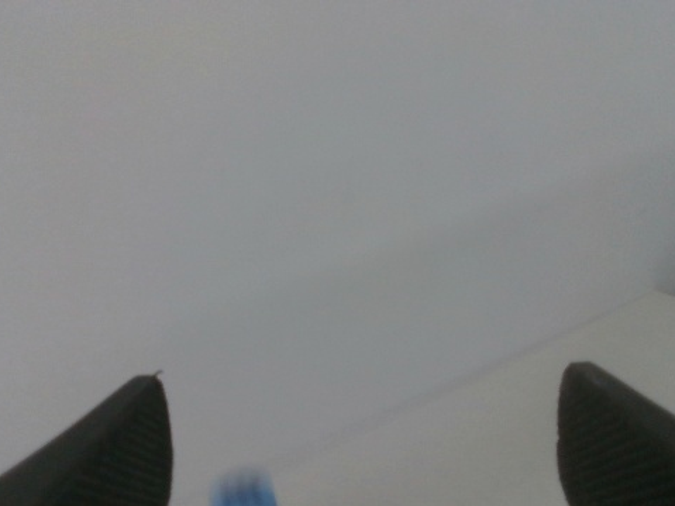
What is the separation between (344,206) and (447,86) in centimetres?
14.7

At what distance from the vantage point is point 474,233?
2.149ft

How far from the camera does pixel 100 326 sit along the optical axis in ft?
1.593

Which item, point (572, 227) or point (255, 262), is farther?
point (572, 227)

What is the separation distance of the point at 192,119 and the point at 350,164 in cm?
14.5

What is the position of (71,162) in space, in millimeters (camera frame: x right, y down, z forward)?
(-184, -62, 445)

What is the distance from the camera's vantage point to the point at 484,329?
69.4 centimetres

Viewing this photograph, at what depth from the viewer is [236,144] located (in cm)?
50.2

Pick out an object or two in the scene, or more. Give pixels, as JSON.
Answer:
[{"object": "blue cap", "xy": [244, 489]}]

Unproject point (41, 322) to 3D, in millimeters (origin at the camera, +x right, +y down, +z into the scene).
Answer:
(-213, 50, 463)

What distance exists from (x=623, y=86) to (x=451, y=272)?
287mm

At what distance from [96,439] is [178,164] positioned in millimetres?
412

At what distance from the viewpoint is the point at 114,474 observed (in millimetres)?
94

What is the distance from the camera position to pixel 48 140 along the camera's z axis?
43.4 cm

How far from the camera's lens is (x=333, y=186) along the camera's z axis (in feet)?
1.823

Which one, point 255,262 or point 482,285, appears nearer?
point 255,262

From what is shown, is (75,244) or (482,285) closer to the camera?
(75,244)

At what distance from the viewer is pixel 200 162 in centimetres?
49.2
